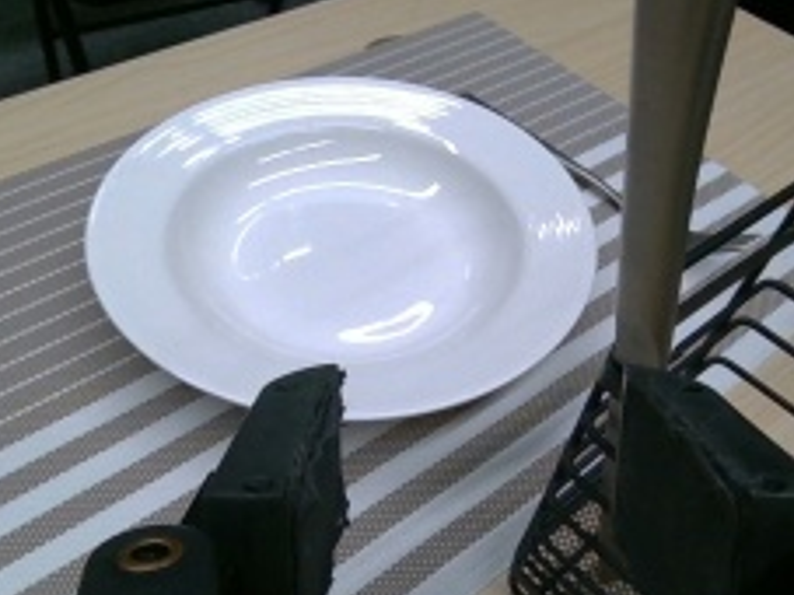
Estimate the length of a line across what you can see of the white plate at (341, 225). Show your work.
Real size ≈ 20.4 cm
Edge pixels: (89, 248), (592, 248)
Size in the image = 592 - 89 = 503 px
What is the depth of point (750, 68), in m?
0.49
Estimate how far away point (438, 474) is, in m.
0.29
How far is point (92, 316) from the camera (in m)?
0.32
